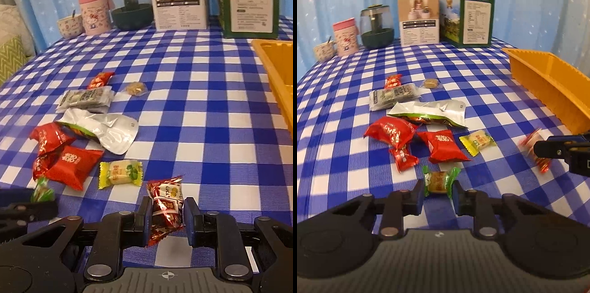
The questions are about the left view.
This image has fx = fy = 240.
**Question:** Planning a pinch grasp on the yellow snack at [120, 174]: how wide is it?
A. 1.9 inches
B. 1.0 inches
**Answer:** B

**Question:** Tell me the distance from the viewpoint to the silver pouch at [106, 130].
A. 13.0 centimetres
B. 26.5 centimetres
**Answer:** B

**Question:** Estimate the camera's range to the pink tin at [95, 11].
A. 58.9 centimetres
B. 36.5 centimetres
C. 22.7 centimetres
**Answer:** A

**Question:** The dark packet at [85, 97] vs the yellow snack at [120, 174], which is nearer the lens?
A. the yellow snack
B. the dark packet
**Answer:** A

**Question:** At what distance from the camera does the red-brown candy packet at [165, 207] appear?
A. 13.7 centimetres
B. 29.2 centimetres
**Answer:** A

